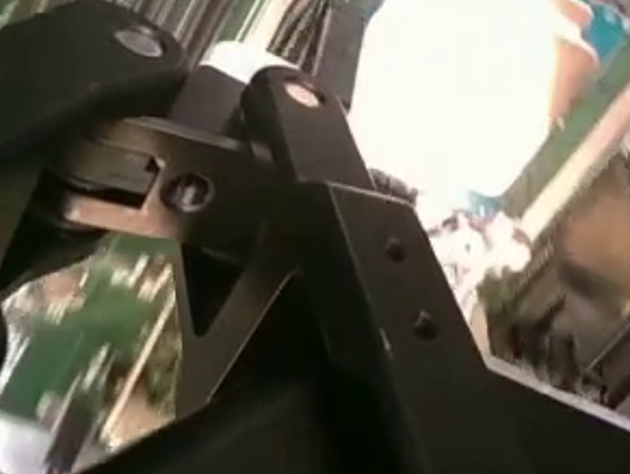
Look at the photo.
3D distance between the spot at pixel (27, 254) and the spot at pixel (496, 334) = 0.133 metres
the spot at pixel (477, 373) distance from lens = 0.077 metres
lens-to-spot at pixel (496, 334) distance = 0.206 metres
